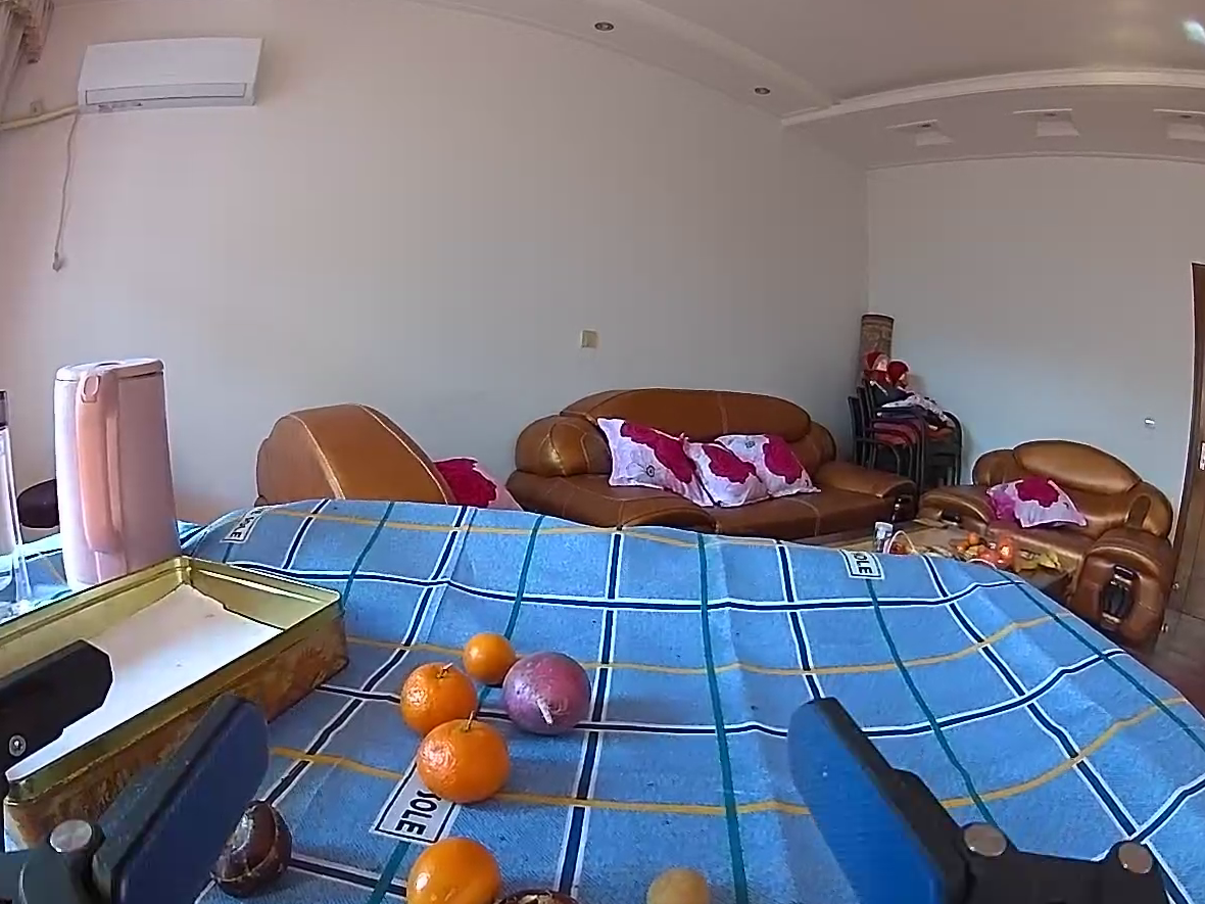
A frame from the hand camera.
the purple round fruit grasp width	5.3 cm.
